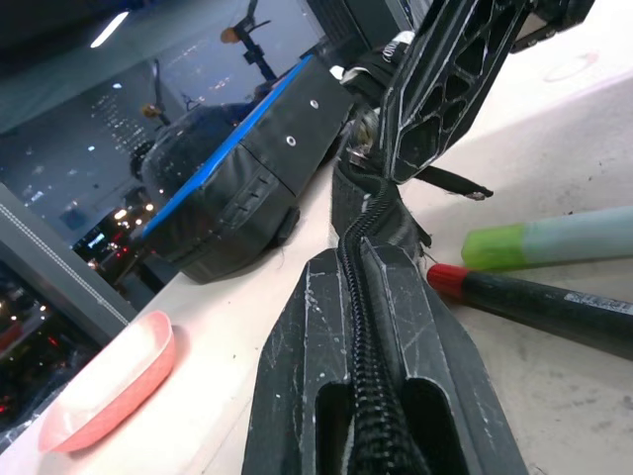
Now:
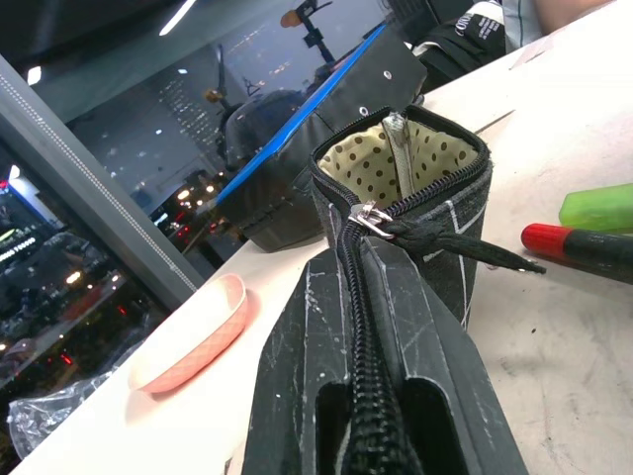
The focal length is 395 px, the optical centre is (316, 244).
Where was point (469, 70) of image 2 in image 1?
hidden
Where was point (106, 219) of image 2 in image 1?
[24, 250]
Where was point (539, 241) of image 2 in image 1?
[441, 283]
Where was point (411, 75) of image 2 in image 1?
[338, 104]
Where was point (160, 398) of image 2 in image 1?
[77, 456]
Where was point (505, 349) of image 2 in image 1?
hidden
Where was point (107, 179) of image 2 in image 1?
[22, 210]
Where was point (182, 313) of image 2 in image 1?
[105, 355]
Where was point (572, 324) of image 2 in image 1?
hidden
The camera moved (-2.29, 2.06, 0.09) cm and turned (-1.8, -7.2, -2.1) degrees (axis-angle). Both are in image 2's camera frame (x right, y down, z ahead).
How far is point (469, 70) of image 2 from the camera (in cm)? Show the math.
In image 1: hidden, so can't triangulate
Depth ≈ 85.9 cm
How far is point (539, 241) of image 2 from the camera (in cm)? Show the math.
In image 1: (441, 283)
Lens distortion: small
Corrected for the turn = (441, 283) rotated by (1.8, 7.2, 2.1) degrees = (496, 278)
Shift in x = 496 - 539 = -43 px
Pixels from centre = 496 - 316 = 180 px
Depth = (focal length * move right - pixels from centre * move ahead) / shift = (395 * (-2.29) - 180 * 0.09) / (-43) = (-904.55 - 16.2) / (-43) = -920.75 / (-43) = 21.4 cm
